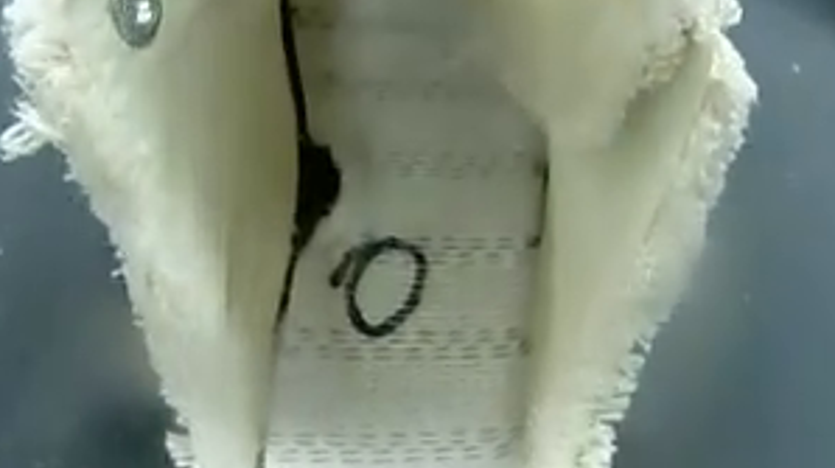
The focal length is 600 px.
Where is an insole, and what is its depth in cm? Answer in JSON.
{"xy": [402, 343], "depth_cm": 14.1}
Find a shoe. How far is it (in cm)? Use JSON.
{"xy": [390, 91], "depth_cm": 15.8}
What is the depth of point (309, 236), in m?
0.146
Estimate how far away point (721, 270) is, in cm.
16.3
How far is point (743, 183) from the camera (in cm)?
17.0
